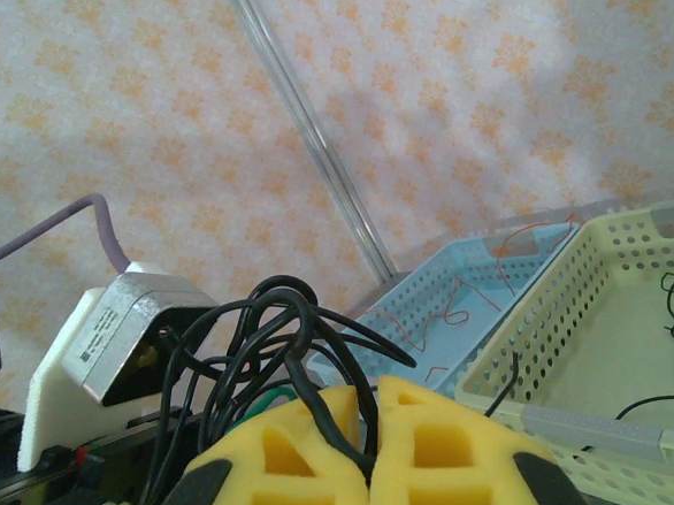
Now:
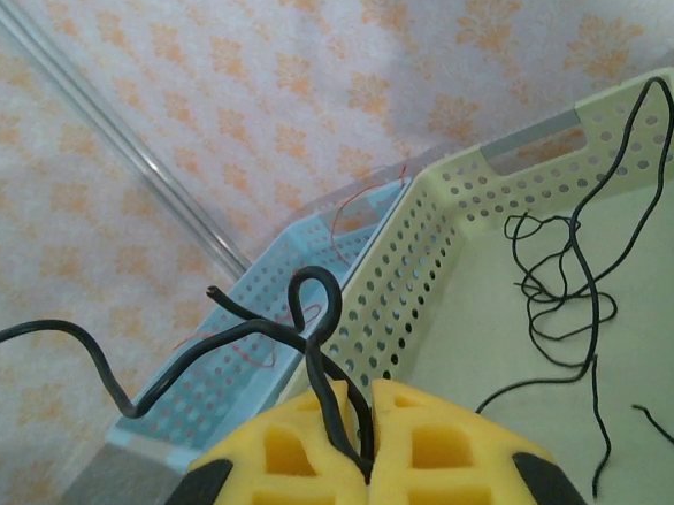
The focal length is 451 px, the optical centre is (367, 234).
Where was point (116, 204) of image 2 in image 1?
[304, 194]
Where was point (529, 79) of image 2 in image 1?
out of view
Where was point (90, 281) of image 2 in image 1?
[275, 251]
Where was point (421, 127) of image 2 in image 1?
[592, 182]
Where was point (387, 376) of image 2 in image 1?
[541, 373]
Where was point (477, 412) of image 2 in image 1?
[624, 413]
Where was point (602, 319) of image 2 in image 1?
out of view
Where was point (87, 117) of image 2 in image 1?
[298, 122]
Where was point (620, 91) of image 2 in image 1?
out of view
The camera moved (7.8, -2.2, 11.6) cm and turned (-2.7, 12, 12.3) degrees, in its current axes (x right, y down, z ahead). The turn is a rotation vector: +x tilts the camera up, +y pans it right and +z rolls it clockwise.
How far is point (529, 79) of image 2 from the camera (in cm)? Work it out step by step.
Match in image 1: out of view, so can't triangulate
Estimated depth ≈ 39.5 cm
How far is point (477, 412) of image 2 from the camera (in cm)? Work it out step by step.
Match in image 1: (624, 413)
Lens distortion: small
Corrected for the turn = (624, 413) rotated by (2.7, -12, -12.3) degrees = (534, 331)
Shift in y = 331 − 412 = -81 px
Pixels from centre = 331 − 234 = 97 px
Depth = (focal length × move down − pixels from centre × move ahead) ÷ shift = (451 × (-2.2) − 97 × 11.6) ÷ (-81) = (-992.2 − 1125.2) ÷ (-81) = -2117.4 ÷ (-81) = 26.1 cm
